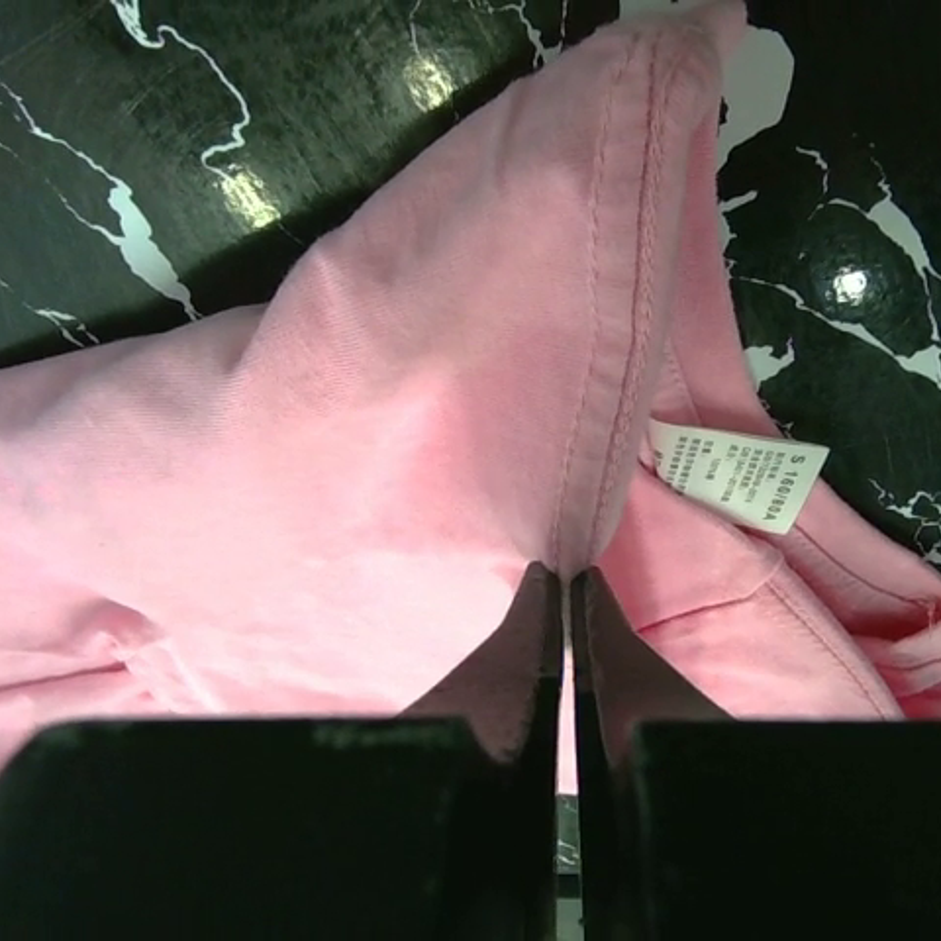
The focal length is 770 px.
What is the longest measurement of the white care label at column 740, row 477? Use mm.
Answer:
37 millimetres.
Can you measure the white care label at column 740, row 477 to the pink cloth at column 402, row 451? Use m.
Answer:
0.077 metres.
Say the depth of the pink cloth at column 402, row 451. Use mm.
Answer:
168 millimetres.
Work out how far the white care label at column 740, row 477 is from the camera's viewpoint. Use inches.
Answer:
7.1 inches.
